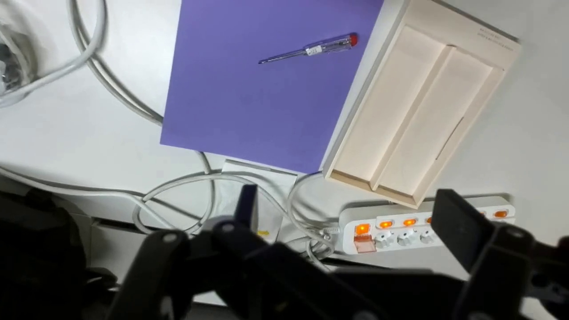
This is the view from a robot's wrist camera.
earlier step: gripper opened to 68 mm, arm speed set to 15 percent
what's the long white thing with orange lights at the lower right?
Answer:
a power strip
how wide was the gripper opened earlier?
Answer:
68 mm
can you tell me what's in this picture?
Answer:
a robot gripper's view of a white surface with a screwdriver on a purple sheet, a light-coloured divided box, a power strip with lit orange switches and some loose cables.
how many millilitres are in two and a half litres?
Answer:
there are 2500 millilitres in two and a half litres.
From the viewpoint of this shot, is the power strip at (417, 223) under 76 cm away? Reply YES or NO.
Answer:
YES
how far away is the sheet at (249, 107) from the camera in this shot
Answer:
It's about 49.5 cm away.
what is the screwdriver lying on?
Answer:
it's lying on the purple sheet.
